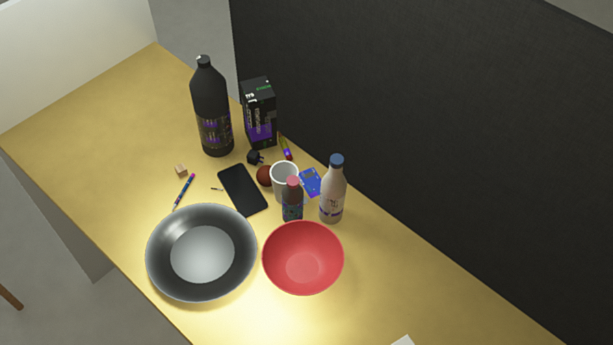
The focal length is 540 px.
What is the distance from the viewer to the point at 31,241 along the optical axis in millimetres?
2321

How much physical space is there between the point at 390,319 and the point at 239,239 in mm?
395

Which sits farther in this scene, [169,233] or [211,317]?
[169,233]

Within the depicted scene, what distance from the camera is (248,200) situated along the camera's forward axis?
4.418 feet

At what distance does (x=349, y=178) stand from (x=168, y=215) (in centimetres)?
90.1

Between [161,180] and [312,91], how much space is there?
68.7 centimetres

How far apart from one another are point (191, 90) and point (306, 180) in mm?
371

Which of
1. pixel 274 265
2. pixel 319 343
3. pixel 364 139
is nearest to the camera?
pixel 319 343

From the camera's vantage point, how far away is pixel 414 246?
1.294 m

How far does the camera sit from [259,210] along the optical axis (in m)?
1.333

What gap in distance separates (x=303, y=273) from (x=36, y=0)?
934mm

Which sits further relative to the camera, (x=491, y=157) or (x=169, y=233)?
(x=491, y=157)

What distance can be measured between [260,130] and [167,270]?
41.9 centimetres

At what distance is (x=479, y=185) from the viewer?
155.5 centimetres

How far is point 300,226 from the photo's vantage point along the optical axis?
1.263 meters

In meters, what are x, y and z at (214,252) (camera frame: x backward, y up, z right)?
(-1.266, -0.189, -0.218)

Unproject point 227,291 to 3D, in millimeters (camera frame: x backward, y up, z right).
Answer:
(-1191, -266, -176)

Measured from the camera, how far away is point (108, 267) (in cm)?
222.6

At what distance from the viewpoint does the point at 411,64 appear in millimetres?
1447

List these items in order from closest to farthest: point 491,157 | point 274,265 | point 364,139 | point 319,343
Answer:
point 319,343
point 274,265
point 491,157
point 364,139

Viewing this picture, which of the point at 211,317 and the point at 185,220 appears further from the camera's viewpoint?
the point at 185,220

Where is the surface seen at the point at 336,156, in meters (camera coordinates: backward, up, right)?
(-1.155, 0.035, 0.064)

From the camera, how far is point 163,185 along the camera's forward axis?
137.8 centimetres
